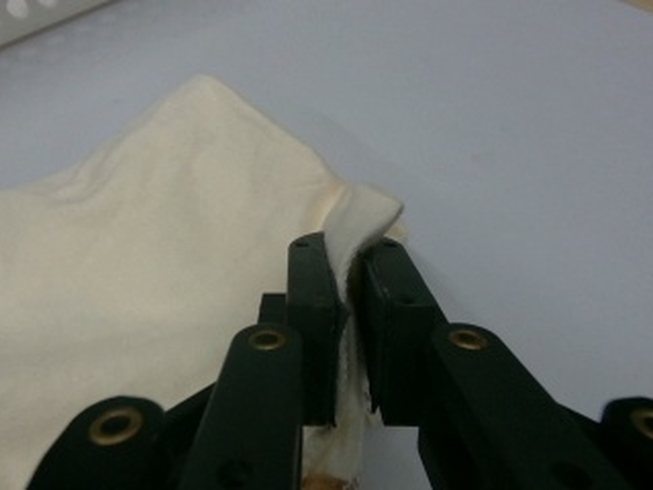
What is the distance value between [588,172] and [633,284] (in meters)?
0.048

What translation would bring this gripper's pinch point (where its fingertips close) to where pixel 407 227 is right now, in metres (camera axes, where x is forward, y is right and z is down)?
(0.039, 0.024, -0.012)

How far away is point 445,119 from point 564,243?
0.228 feet

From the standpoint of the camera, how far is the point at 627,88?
0.651 ft

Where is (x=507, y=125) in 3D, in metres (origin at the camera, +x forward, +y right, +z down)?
(0.184, 0.073, -0.049)

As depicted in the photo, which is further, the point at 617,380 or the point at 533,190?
the point at 533,190

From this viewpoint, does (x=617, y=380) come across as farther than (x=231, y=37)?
No

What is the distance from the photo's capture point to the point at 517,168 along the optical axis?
17.0cm

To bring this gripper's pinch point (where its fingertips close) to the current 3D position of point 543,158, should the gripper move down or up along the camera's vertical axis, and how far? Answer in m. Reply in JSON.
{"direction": "up", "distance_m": 0.040}

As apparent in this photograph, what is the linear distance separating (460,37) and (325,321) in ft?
0.647

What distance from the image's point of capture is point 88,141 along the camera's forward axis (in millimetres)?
176

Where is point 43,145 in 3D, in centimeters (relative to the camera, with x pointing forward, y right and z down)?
(17.4, -11.5, -4.0)

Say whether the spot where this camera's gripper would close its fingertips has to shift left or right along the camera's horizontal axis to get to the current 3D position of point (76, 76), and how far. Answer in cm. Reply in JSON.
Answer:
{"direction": "left", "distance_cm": 12.0}

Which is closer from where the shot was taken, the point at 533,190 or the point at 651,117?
the point at 533,190

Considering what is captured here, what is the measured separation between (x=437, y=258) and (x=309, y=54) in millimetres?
125

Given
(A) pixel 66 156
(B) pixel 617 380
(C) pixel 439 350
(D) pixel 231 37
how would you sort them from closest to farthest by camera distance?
(C) pixel 439 350, (B) pixel 617 380, (A) pixel 66 156, (D) pixel 231 37

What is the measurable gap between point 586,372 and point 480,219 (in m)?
0.057

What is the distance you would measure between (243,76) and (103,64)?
69mm

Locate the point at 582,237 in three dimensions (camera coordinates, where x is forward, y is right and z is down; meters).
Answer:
(0.152, 0.085, -0.002)

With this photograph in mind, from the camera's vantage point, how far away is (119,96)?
19.3 cm

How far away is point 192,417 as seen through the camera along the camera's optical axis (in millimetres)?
65

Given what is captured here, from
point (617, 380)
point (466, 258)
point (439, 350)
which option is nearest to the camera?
point (439, 350)

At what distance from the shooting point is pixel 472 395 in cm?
5.9

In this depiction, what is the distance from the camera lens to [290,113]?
18.8 cm

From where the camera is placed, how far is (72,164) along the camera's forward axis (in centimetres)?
16.7

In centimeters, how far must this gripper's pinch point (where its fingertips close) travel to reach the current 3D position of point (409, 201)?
5.9

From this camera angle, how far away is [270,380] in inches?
2.43
